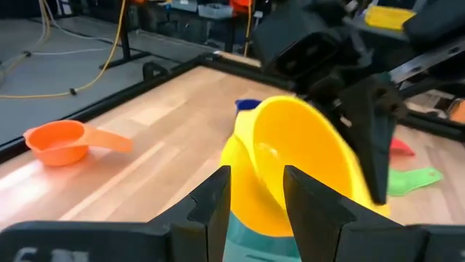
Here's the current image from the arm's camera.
### Do I correct left or right to get aligned with the orange cup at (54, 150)?
left

### What's the distance from the claw tips to the teal basket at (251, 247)? No need to be exact.
roughly 137 millimetres

### Depth reading at the orange cup? No need to be exact.
roughly 319 millimetres

